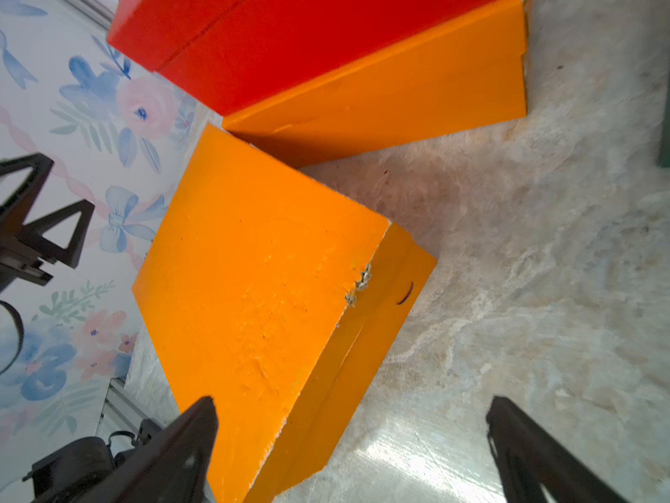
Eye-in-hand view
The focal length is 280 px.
[request] Along the hand's up/down axis, how far is the orange box at pixel (443, 82) from the gripper's pointing line? Answer in a sentence.
[reply] For the arm to point straight at the orange box at pixel (443, 82), its up/down shift in the gripper's own frame is 10.1 cm up.
[request] Teleop check — nudging the hand 50 cm forward, would it still be short of the orange box at pixel (443, 82)? Answer yes or no.
[reply] no
[request] How far sideways must you move the gripper to be aligned with the orange box at pixel (443, 82)? Answer in a sentence.
[reply] The lateral offset of the orange box at pixel (443, 82) from the gripper fingertips is 7.0 cm right.
